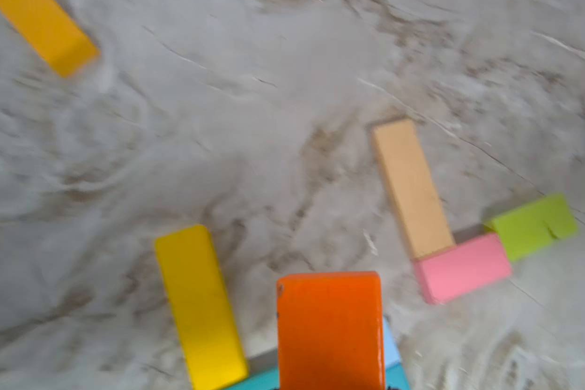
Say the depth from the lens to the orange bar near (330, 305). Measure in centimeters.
8.3 cm from the camera.
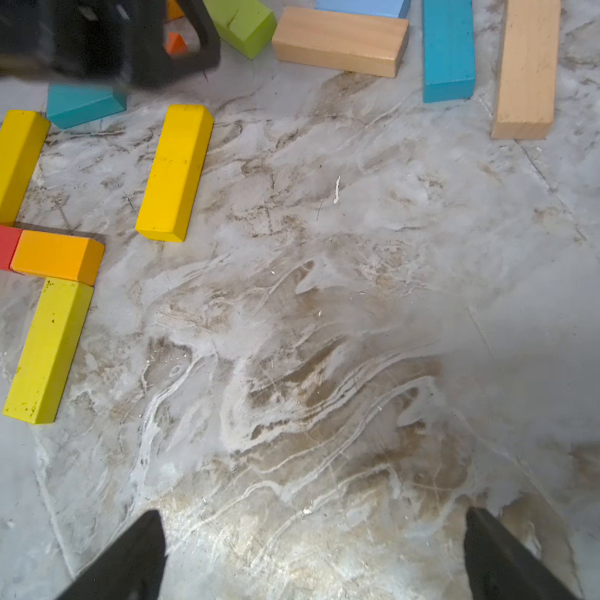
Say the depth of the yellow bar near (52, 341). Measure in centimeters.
24.0 cm from the camera.
